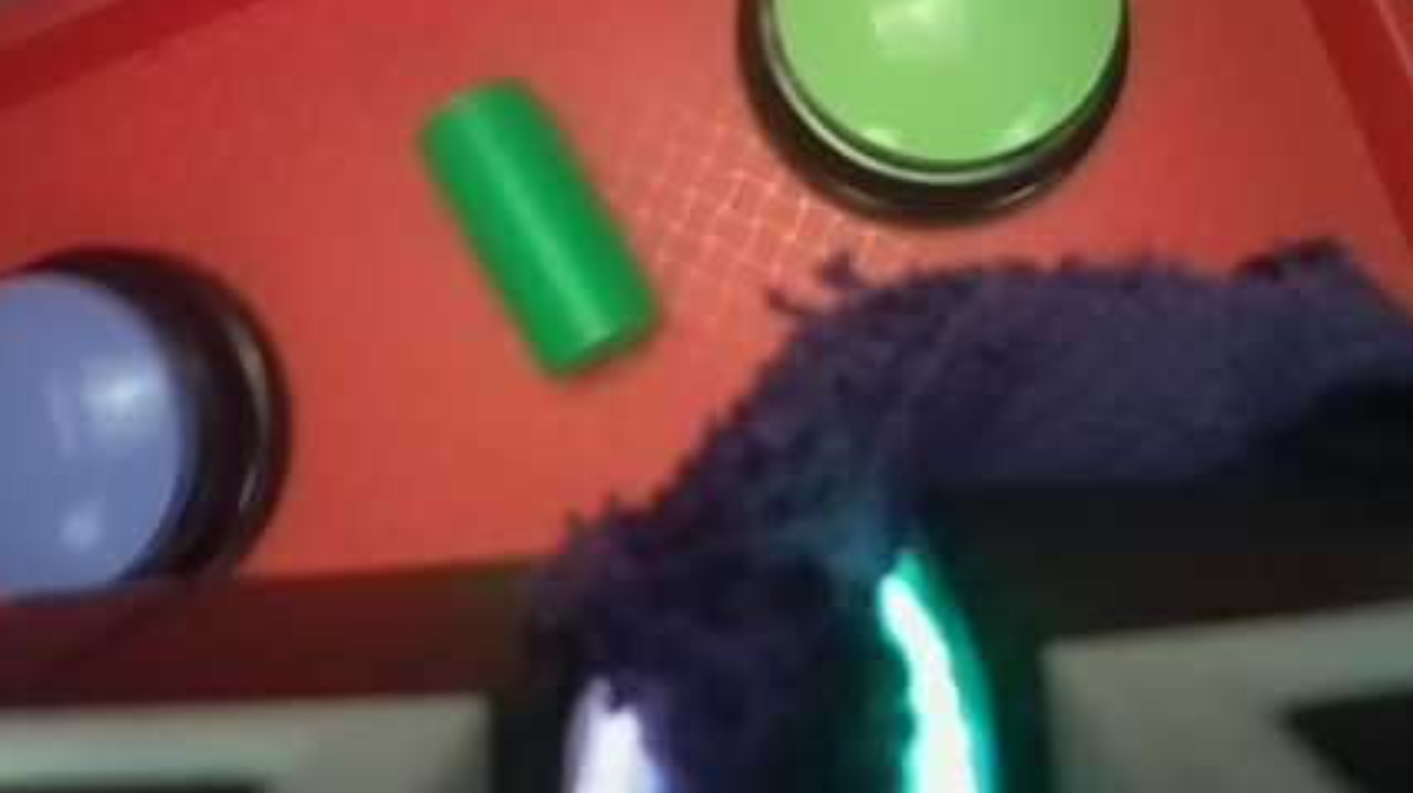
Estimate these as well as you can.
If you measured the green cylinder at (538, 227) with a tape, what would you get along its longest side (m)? 0.066 meters
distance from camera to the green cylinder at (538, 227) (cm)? 23.9 centimeters
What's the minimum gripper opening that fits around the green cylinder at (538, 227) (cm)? 2.9 centimeters
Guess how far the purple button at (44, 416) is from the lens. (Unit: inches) 9.2 inches
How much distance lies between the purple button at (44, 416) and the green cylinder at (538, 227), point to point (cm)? 11.7 centimeters
